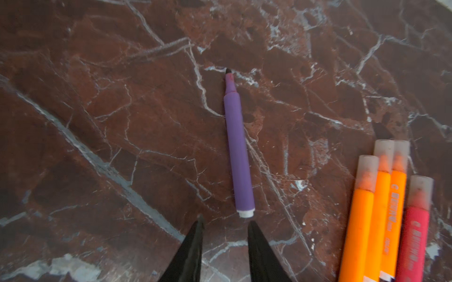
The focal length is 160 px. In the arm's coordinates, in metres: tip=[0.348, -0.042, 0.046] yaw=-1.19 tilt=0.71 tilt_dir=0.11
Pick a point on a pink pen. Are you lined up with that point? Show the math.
Pink pen: at (413, 240)
Spot straight below the gripper: (213, 216)
Error right in the image ≈ 0.199 m
Error up in the image ≈ -0.029 m
Image right, in the arm's axes = (cos(yaw), sin(yaw)) = (cos(-1.19), sin(-1.19)) = (0.372, -0.928)
Image up, in the arm's axes = (-sin(yaw), cos(yaw)) = (0.928, 0.372)
Move = error right * image right + error up * image up = 0.199 * (0.372, -0.928) + (-0.029) * (0.928, 0.372) = (0.047, -0.195) m
Target = tip + move = (0.348, -0.042) + (0.047, -0.195) = (0.395, -0.237) m
Distance to move = sqrt(0.047^2 + (-0.195)^2) = 0.201 m
Lined up (within 0.02 m)? 0.201 >= 0.02, so no
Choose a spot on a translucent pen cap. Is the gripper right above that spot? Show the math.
Translucent pen cap: at (368, 162)
Spot straight below the gripper: (213, 216)
Error right in the image ≈ 0.156 m
Error up in the image ≈ 0.042 m
Image right, in the arm's axes = (cos(yaw), sin(yaw)) = (cos(-1.19), sin(-1.19)) = (0.372, -0.928)
Image up, in the arm's axes = (-sin(yaw), cos(yaw)) = (0.928, 0.372)
Move = error right * image right + error up * image up = 0.156 * (0.372, -0.928) + 0.042 * (0.928, 0.372) = (0.097, -0.129) m
Target = tip + move = (0.348, -0.042) + (0.097, -0.129) = (0.445, -0.171) m
Distance to move = sqrt(0.097^2 + (-0.129)^2) = 0.161 m
Lined up (within 0.02 m)? 0.161 >= 0.02, so no
